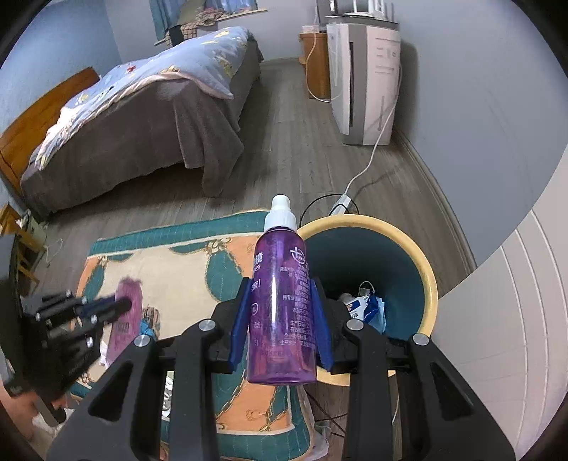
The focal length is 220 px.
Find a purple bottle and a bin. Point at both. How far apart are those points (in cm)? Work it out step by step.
Purple bottle: at (280, 330), depth ≈ 8.6 cm
Bin: at (350, 250), depth ≈ 38.0 cm
Gap in the image plane ≈ 12.5 cm
Depth gap = 38.0 − 8.6 = 29.4 cm
Total distance = √(gap in the image plane² + depth gap²) = √(12.5² + 29.4²) = 31.9 cm
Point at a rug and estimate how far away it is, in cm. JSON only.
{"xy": [192, 266], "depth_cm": 36.3}
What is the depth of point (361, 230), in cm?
34.4
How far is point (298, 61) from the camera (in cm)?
226.1
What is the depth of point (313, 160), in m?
0.87
